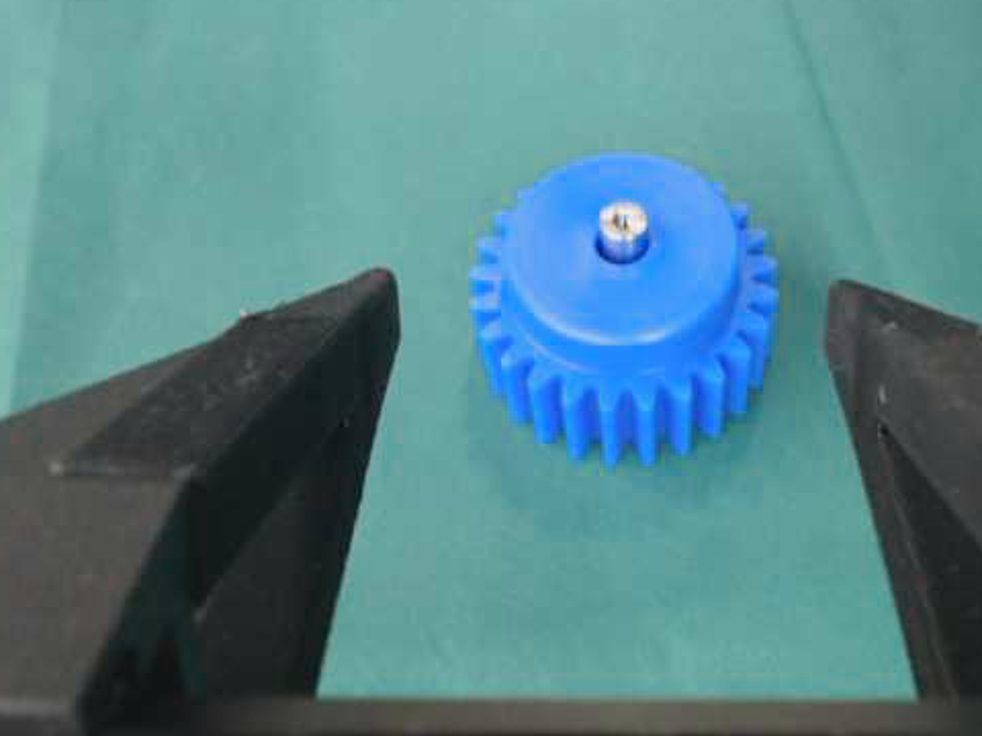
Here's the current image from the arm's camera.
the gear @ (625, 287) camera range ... 32.2 cm
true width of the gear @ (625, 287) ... 7.7 cm
